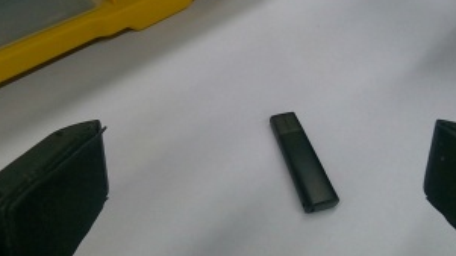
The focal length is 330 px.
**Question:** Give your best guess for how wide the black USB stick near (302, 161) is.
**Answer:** 0.7 inches

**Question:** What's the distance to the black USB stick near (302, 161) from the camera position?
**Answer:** 7.0 inches

